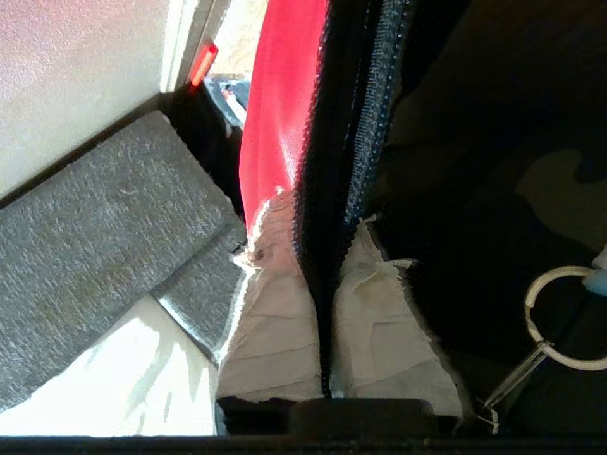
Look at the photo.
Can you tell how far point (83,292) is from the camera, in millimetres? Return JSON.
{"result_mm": 652}

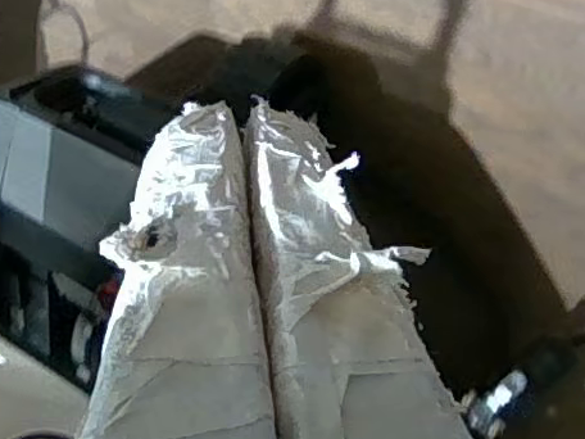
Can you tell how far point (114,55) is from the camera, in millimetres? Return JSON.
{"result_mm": 842}

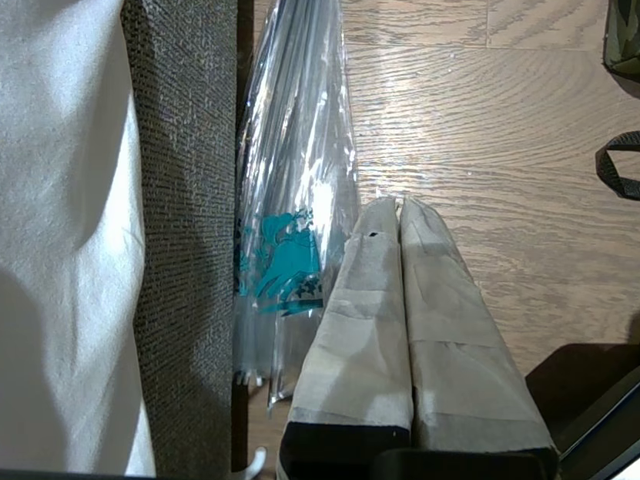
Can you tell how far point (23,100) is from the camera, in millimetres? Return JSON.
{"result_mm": 180}

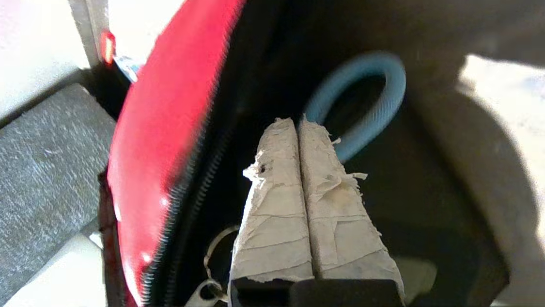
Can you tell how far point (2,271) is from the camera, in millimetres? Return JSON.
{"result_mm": 602}

